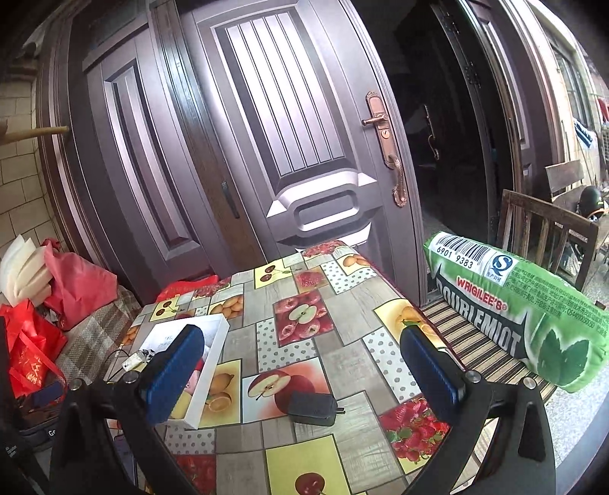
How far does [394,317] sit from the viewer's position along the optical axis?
420 millimetres

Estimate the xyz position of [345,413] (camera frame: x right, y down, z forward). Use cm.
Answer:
(6.5, 23.2, 29.0)

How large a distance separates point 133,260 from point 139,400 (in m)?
1.138

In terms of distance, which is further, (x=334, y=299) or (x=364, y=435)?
(x=334, y=299)

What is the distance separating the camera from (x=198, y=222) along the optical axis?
0.961m

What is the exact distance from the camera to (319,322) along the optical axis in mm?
494

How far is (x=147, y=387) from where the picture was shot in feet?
0.193

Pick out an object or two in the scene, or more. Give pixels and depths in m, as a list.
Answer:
- black charger (312, 408): 0.279 m

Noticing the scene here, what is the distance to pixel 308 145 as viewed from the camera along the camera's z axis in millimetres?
902

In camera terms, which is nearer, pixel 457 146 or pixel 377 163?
pixel 377 163

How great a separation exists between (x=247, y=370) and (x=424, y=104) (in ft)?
7.311

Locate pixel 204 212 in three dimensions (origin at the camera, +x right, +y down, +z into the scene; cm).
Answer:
(-42.1, -19.7, 93.6)

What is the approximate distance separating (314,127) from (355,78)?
31.3cm

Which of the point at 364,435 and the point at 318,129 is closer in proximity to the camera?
the point at 364,435

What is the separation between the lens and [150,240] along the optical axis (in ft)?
3.161

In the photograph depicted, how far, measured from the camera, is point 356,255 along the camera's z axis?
688mm

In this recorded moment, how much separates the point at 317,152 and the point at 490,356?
3.104 feet

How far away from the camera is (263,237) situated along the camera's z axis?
103.5 cm
